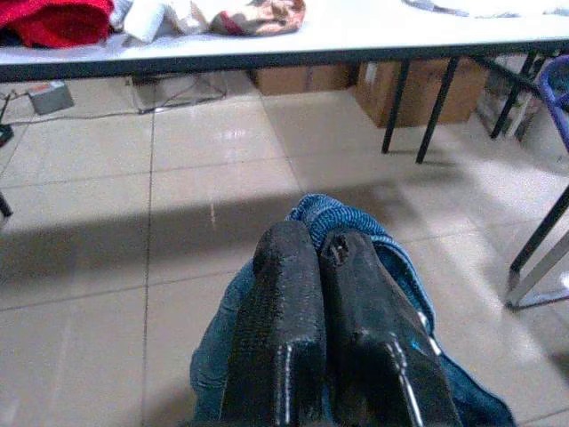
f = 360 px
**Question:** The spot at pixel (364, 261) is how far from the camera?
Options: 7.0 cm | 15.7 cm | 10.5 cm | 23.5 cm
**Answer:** 7.0 cm

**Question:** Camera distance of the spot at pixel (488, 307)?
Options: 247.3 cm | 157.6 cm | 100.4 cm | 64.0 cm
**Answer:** 100.4 cm

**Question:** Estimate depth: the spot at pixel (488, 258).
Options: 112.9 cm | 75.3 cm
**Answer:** 112.9 cm

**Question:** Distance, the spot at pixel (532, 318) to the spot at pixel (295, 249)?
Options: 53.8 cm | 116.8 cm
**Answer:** 116.8 cm

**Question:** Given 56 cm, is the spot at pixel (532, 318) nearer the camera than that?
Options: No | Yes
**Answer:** No

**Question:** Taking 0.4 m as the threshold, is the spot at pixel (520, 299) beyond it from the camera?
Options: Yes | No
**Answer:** Yes

